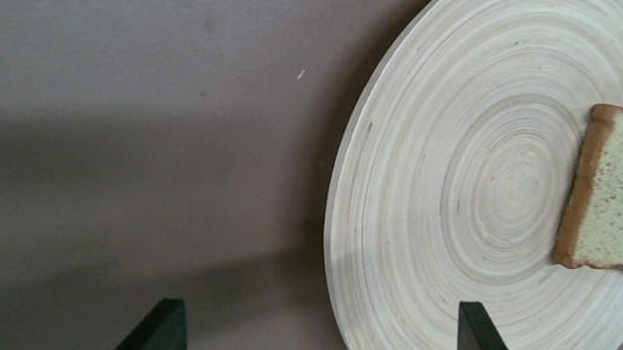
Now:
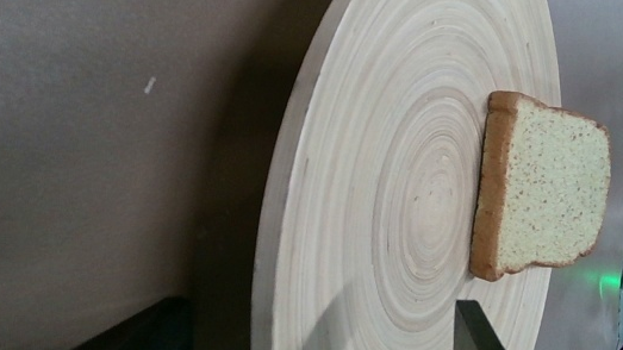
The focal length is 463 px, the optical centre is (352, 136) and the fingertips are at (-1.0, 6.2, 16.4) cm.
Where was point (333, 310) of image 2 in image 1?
[395, 231]
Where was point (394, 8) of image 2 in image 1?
[467, 33]
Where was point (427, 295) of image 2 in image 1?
[497, 259]
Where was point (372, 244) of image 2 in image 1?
[441, 200]
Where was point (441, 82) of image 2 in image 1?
[529, 90]
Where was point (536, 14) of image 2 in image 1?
out of view
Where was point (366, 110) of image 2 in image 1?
[440, 102]
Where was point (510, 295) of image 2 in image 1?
[600, 292]
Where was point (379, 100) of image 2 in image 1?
[455, 97]
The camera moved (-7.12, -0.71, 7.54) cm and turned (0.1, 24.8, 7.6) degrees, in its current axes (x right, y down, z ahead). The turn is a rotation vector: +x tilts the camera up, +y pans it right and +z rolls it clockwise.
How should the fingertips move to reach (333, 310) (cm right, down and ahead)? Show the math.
In image 1: (395, 231)
Lens distortion: small
With the camera's turn undone = (395, 231) rotated by (-0.1, -24.8, -7.6) degrees = (202, 244)
Parallax in x = 202 - 333 = -131 px
Pixels from centre = 202 - 352 = -150 px
Depth = (focal length * move right - pixels from centre * move ahead) / parallax = (463 * (-7.12) - (-150) * 7.54) / (-131) = (-3296.56 - (-1131)) / (-131) = -2165.56 / (-131) = 16.5 cm
Right of the camera = (x - centre x) * depth / focal length = (333 - 352) * 16.5 / 463 = -0.7 cm
Down from the camera = (y - centre y) * depth / focal length = (310 - 136) * 16.5 / 463 = 6.2 cm
Offset = (right, down, depth) - fingertips = (-0.7, 6.2, 16.5) - (-1.0, 6.2, 16.4) = (0.3, 0.0, 0.1) cm
Is that point where the fingertips would close? yes
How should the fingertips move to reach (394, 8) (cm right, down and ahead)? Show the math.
In image 1: (467, 33)
Lens distortion: small
With the camera's turn undone = (467, 33) rotated by (-0.1, -24.8, -7.6) degrees = (249, 34)
Parallax in x = 249 - 394 = -145 px
Pixels from centre = 249 - 352 = -103 px
Depth = (focal length * move right - pixels from centre * move ahead) / parallax = (463 * (-7.12) - (-103) * 7.54) / (-145) = (-3296.56 - (-776.62)) / (-145) = -2519.94 / (-145) = 17.4 cm
Right of the camera = (x - centre x) * depth / focal length = (394 - 352) * 17.4 / 463 = 1.6 cm
Down from the camera = (y - centre y) * depth / focal length = (8 - 136) * 17.4 / 463 = -4.8 cm
Offset = (right, down, depth) - fingertips = (1.6, -4.8, 17.4) - (-1.0, 6.2, 16.4) = (2.6, -11.0, 1.0) cm
Is that point where the fingertips would close? no
